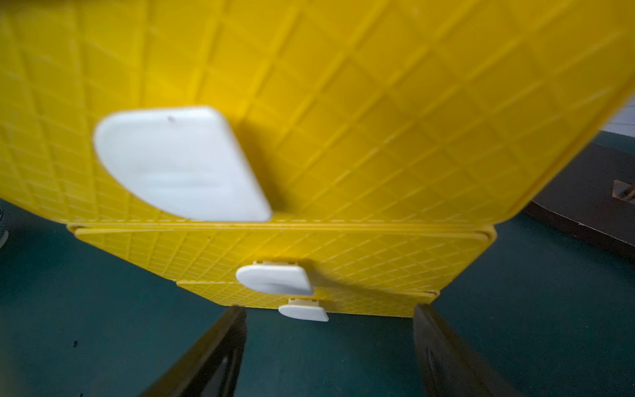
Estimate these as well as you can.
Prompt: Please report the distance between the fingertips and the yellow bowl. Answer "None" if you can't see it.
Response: None

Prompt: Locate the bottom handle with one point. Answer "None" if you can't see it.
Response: (304, 312)

